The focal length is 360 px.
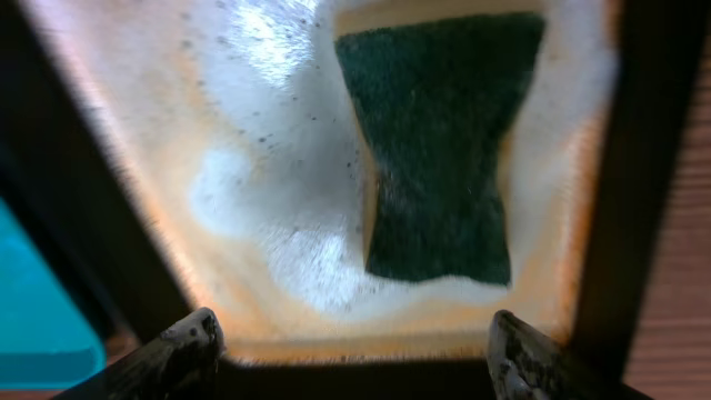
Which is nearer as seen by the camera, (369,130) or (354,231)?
(369,130)

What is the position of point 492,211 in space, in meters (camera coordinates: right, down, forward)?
(0.049, 0.005, 0.126)

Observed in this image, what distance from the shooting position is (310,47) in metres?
0.113

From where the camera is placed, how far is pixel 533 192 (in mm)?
127

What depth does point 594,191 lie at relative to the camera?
0.125 metres

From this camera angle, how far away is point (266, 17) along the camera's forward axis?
11.0cm

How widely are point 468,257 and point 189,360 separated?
9.3cm

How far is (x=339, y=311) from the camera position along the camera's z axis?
168 millimetres

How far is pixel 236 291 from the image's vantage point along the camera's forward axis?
6.67 inches

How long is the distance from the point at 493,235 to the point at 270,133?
87 mm

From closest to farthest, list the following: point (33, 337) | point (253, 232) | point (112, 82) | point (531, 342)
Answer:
point (531, 342)
point (112, 82)
point (253, 232)
point (33, 337)

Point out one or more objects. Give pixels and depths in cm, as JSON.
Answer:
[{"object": "green sponge", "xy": [438, 145], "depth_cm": 11.3}]

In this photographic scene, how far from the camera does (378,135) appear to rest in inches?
4.56

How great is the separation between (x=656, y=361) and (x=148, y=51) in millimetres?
265

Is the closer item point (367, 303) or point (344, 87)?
point (344, 87)

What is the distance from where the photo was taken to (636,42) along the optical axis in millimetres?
102

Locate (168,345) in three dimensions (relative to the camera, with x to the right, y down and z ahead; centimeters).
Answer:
(-3.8, 3.0, 7.3)

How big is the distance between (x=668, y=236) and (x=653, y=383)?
3.87 inches
